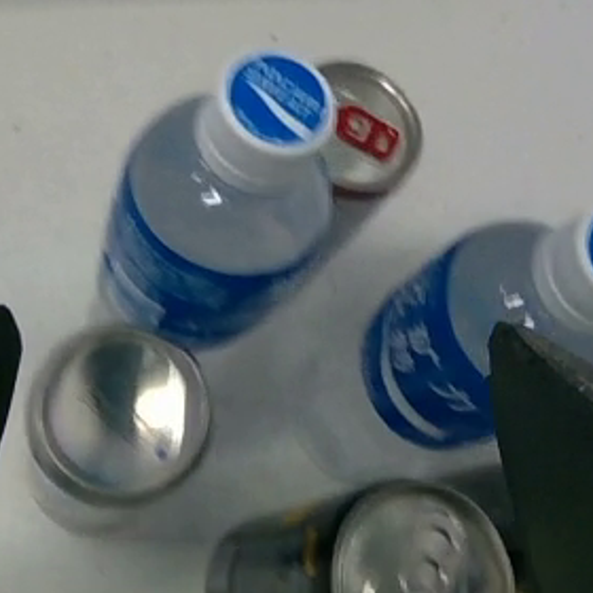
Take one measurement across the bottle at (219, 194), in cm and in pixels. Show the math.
Physical span ≈ 5.9 cm
Edges: (128, 159), (322, 234)
Apparent span = √((322 − 128)² + (234 − 159)²) = 208 px
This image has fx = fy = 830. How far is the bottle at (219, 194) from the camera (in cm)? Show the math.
Depth = focal length × physical span ÷ apparent span = 830 × 5.9 ÷ 208 = 23.5 cm
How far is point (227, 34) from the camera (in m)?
0.451
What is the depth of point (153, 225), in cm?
22.7
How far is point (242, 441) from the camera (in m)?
0.370
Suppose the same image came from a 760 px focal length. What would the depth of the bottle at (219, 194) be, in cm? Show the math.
Depth = focal length × physical span ÷ apparent span = 760 × 5.9 ÷ 208 = 21.6 cm
